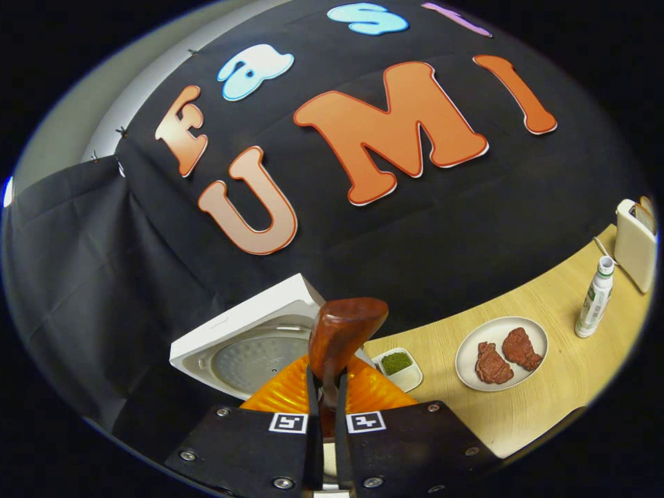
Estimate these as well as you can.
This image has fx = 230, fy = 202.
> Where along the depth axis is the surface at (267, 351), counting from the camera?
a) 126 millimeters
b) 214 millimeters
b) 214 millimeters
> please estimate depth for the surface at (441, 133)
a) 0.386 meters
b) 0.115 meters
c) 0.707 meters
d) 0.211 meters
a) 0.386 meters
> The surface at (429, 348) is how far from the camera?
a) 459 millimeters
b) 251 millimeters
a) 459 millimeters
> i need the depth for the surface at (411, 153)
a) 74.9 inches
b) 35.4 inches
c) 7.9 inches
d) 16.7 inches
d) 16.7 inches
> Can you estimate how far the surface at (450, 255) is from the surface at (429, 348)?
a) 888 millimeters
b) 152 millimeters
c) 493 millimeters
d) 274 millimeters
d) 274 millimeters
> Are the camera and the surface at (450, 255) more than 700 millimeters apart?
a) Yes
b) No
b) No
